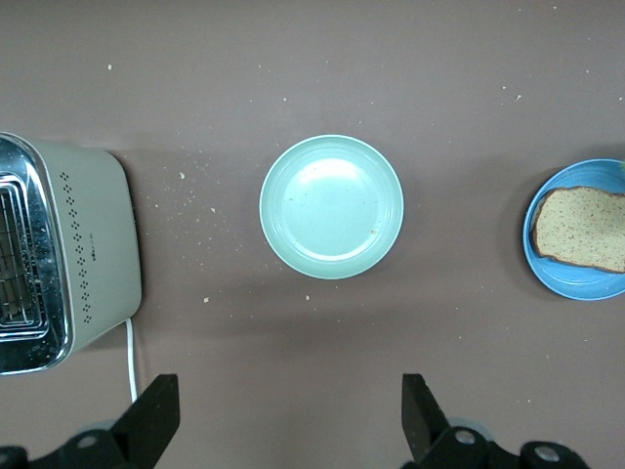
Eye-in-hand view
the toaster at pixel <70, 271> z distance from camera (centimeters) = 38.7
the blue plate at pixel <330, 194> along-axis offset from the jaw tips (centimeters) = 37.6
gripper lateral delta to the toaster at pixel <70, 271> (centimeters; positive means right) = -24.3
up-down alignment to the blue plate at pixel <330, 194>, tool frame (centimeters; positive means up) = 9.1
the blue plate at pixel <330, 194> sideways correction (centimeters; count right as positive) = 3.1
